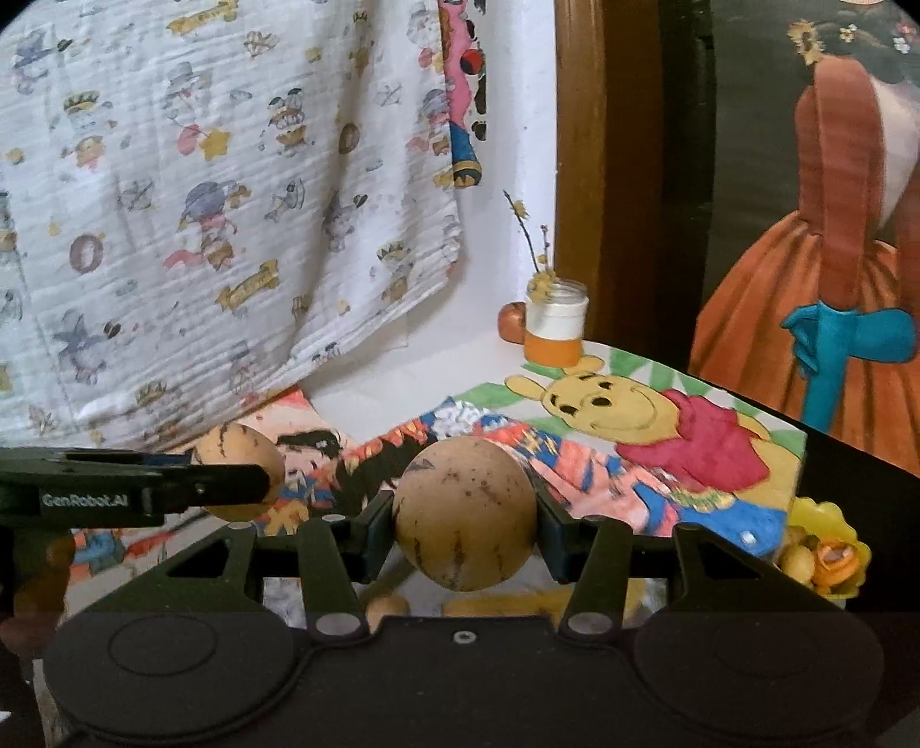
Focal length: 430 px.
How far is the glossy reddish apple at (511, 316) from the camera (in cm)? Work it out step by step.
Real size ~ 6.1 cm
Endpoints: (511, 302), (511, 343)
Size in the image = 343 - 302 = 41 px
Distance = focal length * real size / size in the image = 430 * 6.1 / 41 = 64.0 cm
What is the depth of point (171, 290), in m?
0.32
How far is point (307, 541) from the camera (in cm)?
8.1
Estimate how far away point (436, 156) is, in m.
0.46
